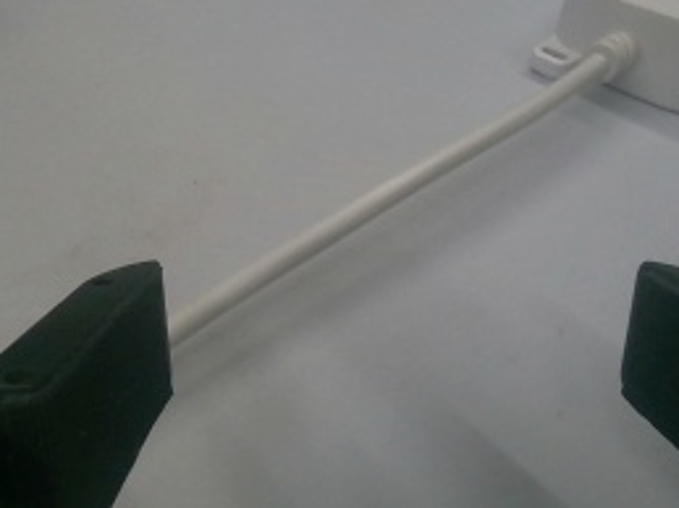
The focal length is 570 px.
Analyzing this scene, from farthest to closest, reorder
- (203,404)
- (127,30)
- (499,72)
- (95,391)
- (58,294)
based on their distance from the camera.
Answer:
1. (127,30)
2. (499,72)
3. (58,294)
4. (203,404)
5. (95,391)

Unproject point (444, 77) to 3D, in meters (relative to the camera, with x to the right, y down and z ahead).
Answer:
(0.040, -0.069, 0.221)

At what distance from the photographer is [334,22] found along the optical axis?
10.13 inches

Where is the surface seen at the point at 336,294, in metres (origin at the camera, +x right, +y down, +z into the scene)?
(-0.001, 0.011, 0.155)

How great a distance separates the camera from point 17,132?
0.718ft

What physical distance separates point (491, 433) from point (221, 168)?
12.2 cm

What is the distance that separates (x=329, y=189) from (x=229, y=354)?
0.065 meters

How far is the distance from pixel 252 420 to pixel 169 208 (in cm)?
8.2

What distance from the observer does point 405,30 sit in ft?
0.812

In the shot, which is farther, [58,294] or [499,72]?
[499,72]

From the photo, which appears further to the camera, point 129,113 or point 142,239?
point 129,113

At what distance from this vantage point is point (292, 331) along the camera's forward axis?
14.7 cm

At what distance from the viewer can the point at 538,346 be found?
13.9 centimetres

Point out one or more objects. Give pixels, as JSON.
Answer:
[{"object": "cable", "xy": [394, 197]}]

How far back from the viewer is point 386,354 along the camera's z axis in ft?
0.462

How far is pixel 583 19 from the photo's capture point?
201 mm

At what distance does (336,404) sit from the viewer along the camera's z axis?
0.436ft

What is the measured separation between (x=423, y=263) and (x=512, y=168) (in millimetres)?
49
